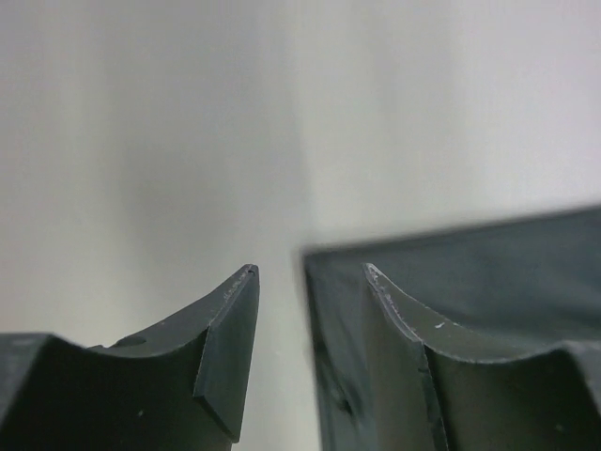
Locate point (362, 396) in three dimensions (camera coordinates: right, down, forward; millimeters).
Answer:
(42, 123, 264)

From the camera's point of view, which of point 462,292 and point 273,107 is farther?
point 462,292

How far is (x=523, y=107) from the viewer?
0.265 m

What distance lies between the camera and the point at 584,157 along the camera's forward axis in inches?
10.84

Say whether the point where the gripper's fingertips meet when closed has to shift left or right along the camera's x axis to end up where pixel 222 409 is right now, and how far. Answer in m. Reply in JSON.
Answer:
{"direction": "left", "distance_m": 0.022}

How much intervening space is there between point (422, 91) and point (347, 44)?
2.38 inches

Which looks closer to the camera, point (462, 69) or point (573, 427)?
point (573, 427)

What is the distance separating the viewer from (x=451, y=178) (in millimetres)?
262

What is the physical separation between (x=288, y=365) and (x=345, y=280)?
0.072m

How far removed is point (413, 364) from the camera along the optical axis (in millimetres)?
72

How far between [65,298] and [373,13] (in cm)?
27.7

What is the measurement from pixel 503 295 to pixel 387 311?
8.75 inches

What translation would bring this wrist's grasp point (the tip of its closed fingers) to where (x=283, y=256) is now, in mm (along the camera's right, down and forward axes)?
(-16, 1, 102)

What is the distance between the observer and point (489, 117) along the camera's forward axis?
262 mm

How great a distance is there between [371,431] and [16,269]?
0.266m

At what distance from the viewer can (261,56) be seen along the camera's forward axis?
23.8 cm

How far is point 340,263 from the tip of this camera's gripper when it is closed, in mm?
110

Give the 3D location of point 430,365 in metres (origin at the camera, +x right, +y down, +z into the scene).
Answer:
(0.021, 0.023, 0.061)

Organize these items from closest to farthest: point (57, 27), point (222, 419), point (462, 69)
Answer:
point (222, 419), point (57, 27), point (462, 69)

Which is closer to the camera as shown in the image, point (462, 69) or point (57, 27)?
point (57, 27)

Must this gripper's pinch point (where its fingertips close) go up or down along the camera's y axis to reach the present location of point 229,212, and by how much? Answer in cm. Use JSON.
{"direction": "up", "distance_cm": 2.8}

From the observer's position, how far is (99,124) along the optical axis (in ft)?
0.750

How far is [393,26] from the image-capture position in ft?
0.813

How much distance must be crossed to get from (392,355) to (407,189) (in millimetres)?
185

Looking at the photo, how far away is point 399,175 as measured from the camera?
0.257 metres

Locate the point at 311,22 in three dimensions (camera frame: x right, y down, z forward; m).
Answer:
(0.004, -0.135, 0.240)

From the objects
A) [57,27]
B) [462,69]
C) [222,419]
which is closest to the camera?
[222,419]
